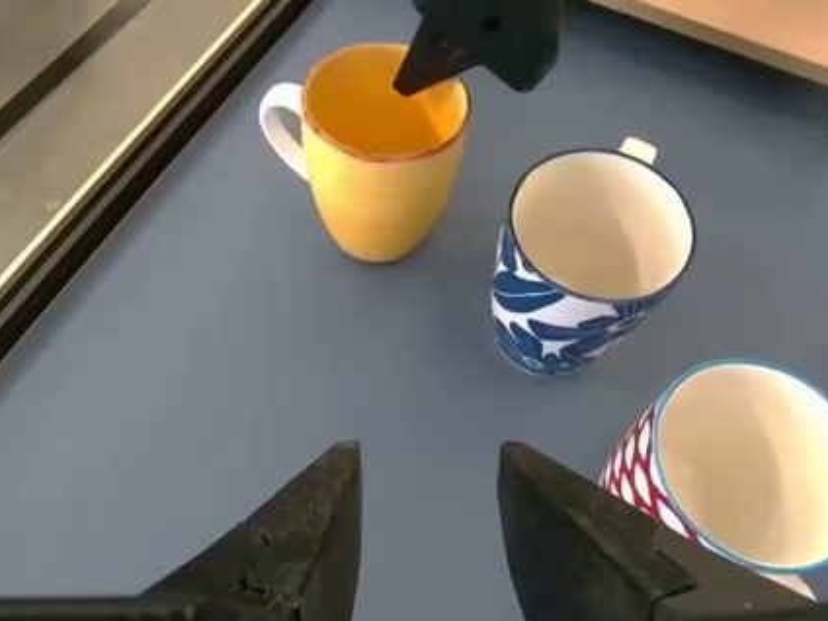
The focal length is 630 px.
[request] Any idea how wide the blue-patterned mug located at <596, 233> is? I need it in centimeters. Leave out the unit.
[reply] 10.2
